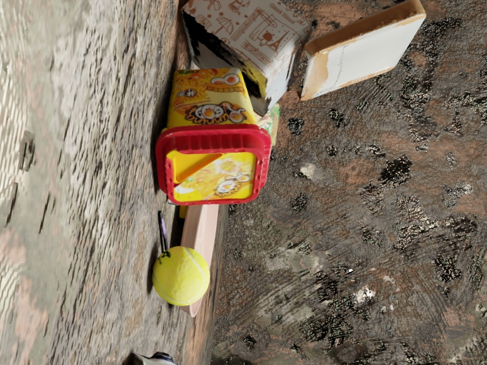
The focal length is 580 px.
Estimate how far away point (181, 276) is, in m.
0.614
